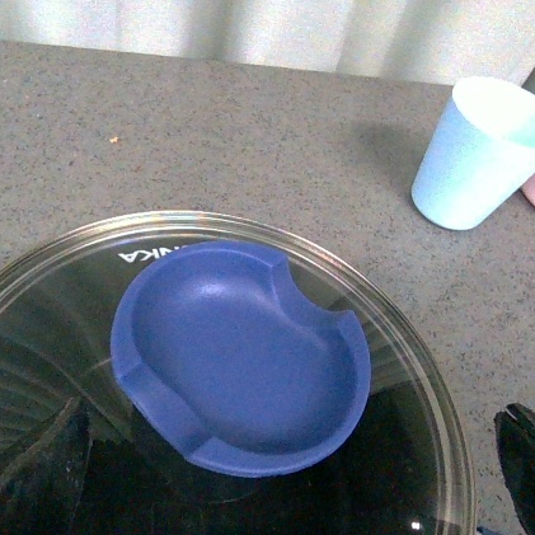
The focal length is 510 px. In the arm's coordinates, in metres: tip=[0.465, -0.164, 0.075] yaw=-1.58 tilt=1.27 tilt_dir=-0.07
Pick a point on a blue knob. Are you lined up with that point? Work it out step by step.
Blue knob: pixel (240, 360)
Where the gripper would land if it went straight down: (273, 441)
Gap right in the picture ≈ -0.007 m
Gap up in the picture ≈ 0.021 m
Picture right, in the arm's axes = (cos(yaw), sin(yaw)) = (cos(-1.58), sin(-1.58)) = (-0.009, -1.000)
Picture up, in the arm's axes = (-sin(yaw), cos(yaw)) = (1.000, -0.009)
Move = gap right × picture right + gap up × picture up = -0.007 × (-0.009, -1.000) + 0.021 × (1.000, -0.009) = (0.021, 0.007) m
New position = tip + move = (0.465, -0.164) + (0.021, 0.007) = (0.486, -0.157) m
Distance to move = √(0.021² + 0.007²) = 0.022 m
Lined up (within 0.02 m)? 0.022 ≥ 0.02, so no
